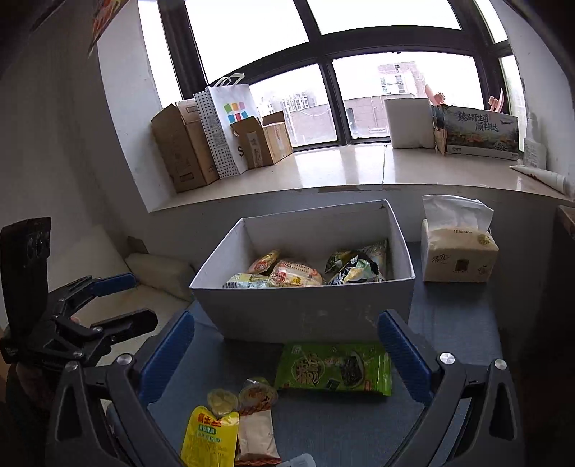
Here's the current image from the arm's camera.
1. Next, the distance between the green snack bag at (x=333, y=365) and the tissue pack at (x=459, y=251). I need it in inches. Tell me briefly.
Straight-line distance, the green snack bag at (x=333, y=365) to the tissue pack at (x=459, y=251): 10 in.
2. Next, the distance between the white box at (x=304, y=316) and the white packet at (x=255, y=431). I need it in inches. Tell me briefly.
Straight-line distance, the white box at (x=304, y=316) to the white packet at (x=255, y=431): 6 in.
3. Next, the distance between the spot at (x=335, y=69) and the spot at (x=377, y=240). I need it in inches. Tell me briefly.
Straight-line distance, the spot at (x=335, y=69) to the spot at (x=377, y=240): 32 in.
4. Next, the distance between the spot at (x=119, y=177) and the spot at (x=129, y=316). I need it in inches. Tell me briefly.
Straight-line distance, the spot at (x=119, y=177) to the spot at (x=129, y=316): 41 in.
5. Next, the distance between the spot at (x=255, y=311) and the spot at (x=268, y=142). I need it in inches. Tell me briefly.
Straight-line distance, the spot at (x=255, y=311) to the spot at (x=268, y=142): 28 in.
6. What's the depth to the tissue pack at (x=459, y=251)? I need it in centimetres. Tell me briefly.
From the lens, the tissue pack at (x=459, y=251) is about 26 cm away.
